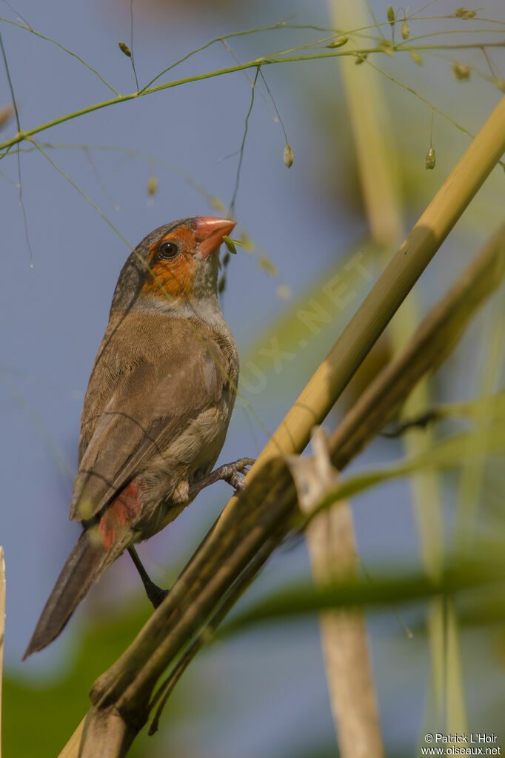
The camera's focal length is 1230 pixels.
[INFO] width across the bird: 3.8 cm.
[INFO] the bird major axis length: 10.2 cm.
